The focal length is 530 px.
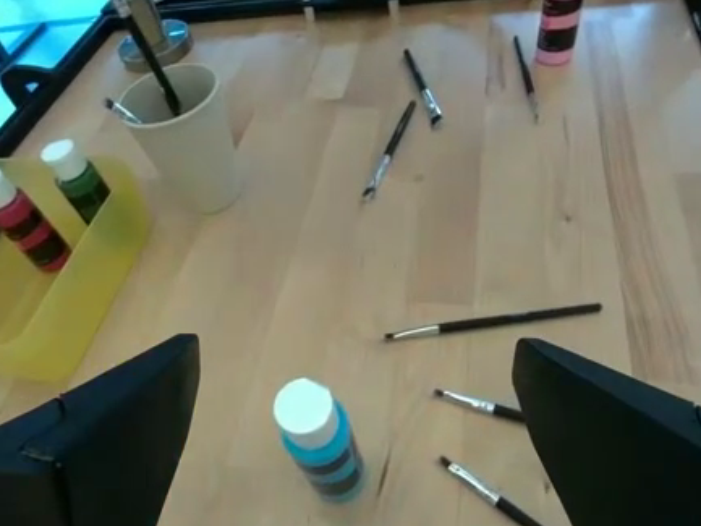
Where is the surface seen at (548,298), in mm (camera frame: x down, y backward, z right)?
(24, -366, 132)

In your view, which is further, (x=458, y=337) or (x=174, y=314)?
(x=174, y=314)

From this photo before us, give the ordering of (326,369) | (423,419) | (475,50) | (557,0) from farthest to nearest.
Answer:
1. (475,50)
2. (557,0)
3. (326,369)
4. (423,419)

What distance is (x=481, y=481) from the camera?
0.30 meters

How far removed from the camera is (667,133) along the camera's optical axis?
0.45 m

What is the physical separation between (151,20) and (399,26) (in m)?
0.30

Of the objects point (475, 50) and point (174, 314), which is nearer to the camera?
point (174, 314)

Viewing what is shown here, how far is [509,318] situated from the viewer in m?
0.36

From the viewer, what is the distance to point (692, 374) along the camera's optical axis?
32.2cm

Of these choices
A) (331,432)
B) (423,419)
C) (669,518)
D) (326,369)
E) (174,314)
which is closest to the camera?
(669,518)

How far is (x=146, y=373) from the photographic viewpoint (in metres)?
0.08

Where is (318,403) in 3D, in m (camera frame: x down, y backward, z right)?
(0.063, -0.232, -0.015)

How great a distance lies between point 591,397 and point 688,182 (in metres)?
0.40

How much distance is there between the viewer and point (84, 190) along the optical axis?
405 mm

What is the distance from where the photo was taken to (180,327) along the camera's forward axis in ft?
1.28

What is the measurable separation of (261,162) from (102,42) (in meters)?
0.41

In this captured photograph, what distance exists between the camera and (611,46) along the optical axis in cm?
53.6

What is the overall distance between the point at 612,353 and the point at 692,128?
232 millimetres

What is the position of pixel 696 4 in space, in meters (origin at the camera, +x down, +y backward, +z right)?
(-0.260, -0.555, 0.345)

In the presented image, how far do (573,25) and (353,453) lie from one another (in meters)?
0.44

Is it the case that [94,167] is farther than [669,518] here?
Yes

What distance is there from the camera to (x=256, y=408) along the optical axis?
341 mm

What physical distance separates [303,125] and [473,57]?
0.19 meters
